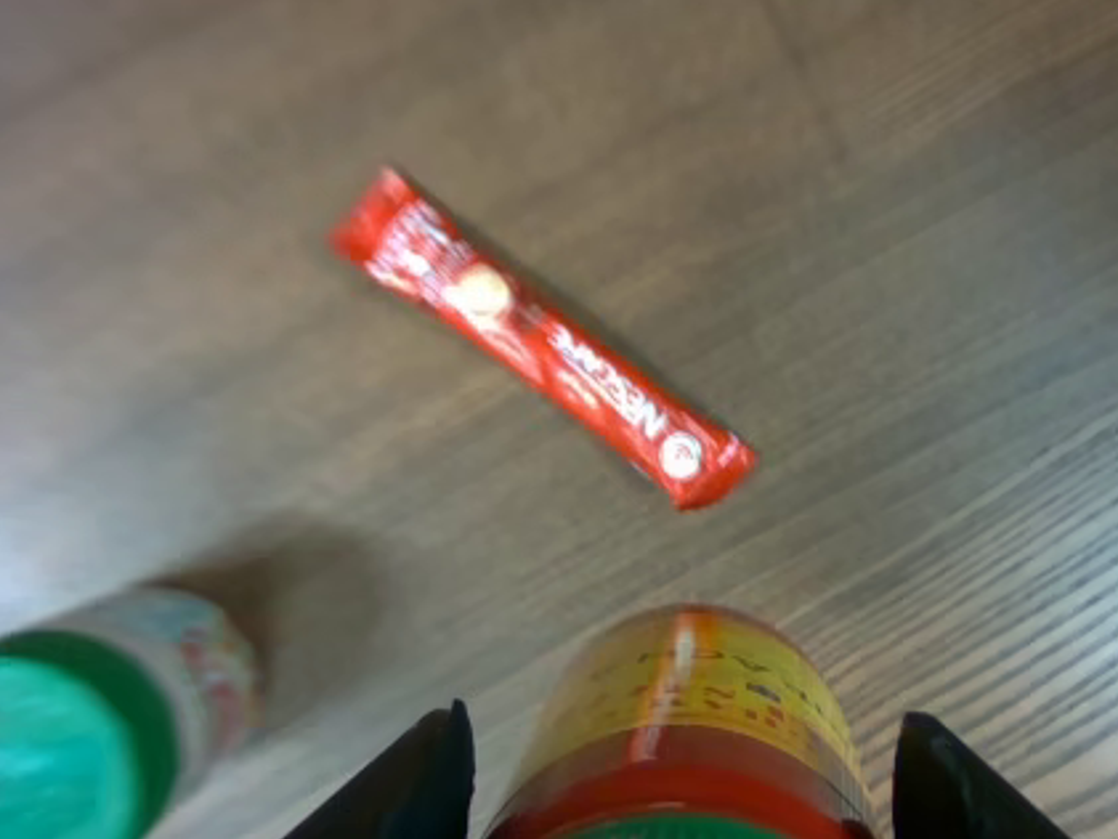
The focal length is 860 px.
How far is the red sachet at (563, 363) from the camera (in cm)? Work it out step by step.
Real size ≈ 15.2 cm
Opposite edges: (359, 206), (726, 490)
Size in pixels = sqrt((726 - 359)^2 + (490 - 206)^2) = 464 px
Depth = focal length * real size / size in pixels = 860 * 15.2 / 464 = 28.2 cm
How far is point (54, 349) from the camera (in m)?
0.276
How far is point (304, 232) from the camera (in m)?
0.284
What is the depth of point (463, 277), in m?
0.278
